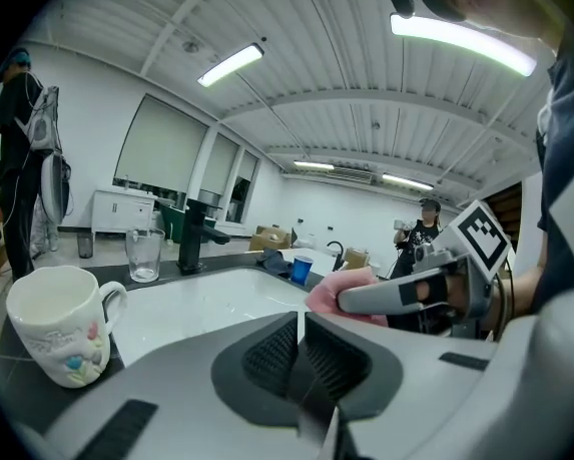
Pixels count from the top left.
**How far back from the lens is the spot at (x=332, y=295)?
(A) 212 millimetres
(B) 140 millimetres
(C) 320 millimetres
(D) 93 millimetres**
B

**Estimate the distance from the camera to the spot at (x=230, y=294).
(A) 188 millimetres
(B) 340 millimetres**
B

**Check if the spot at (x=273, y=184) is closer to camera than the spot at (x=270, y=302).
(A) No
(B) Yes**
A

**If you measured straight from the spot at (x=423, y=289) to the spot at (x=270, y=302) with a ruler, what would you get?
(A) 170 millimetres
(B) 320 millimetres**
B

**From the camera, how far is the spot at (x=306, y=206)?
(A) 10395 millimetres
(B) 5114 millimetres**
B

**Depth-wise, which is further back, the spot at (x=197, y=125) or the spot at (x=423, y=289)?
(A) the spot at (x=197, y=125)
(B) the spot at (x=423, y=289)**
A

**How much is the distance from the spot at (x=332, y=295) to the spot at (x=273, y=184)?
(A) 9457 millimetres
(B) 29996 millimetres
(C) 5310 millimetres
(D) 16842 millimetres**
C

